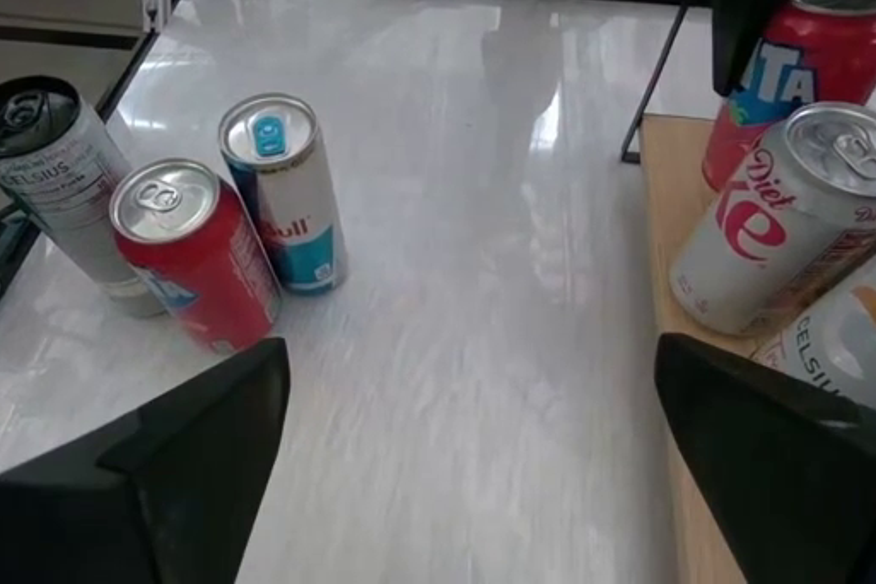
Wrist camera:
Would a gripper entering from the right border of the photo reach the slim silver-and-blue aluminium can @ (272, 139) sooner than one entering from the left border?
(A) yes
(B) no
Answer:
B
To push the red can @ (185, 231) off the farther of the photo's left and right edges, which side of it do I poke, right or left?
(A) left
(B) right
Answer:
A
